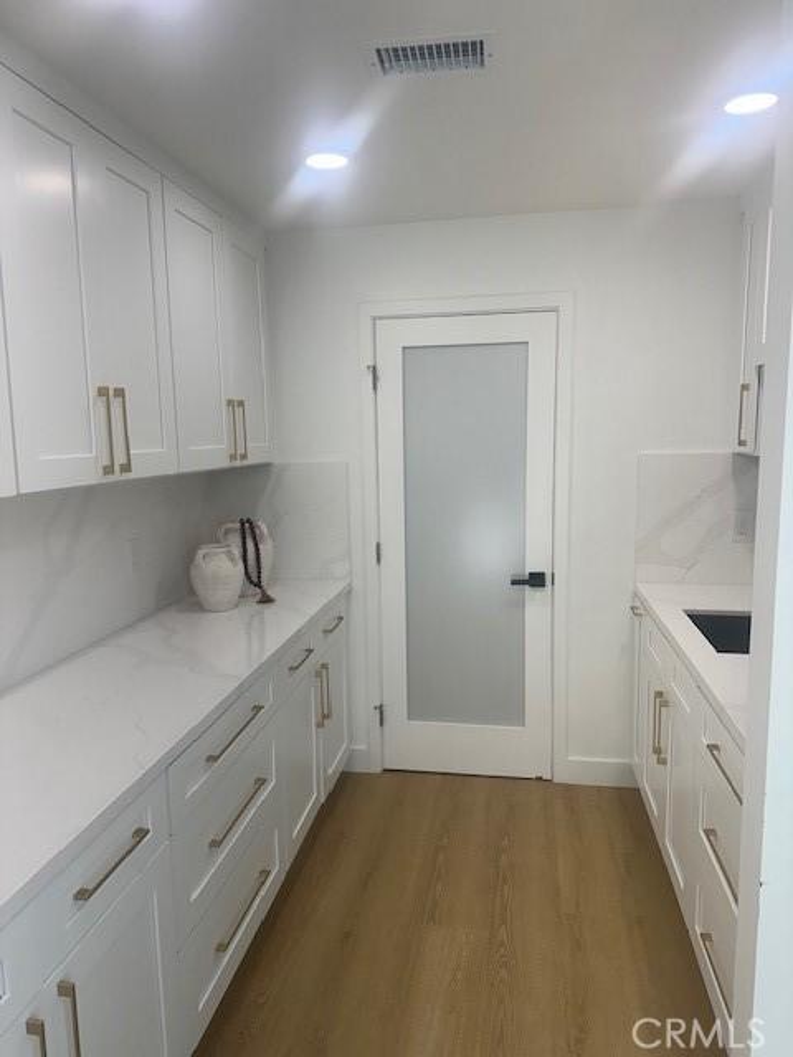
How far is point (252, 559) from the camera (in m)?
3.002
